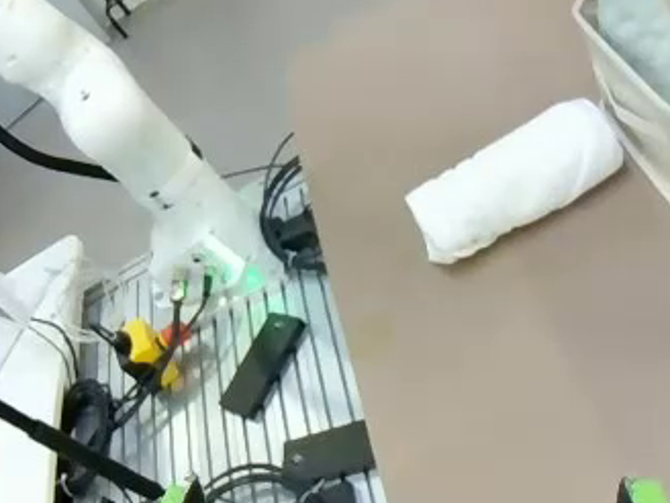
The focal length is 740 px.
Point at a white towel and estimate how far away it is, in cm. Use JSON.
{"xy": [525, 176], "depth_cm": 67.9}
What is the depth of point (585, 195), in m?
0.715
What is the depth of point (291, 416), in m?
0.918
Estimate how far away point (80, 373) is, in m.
1.140
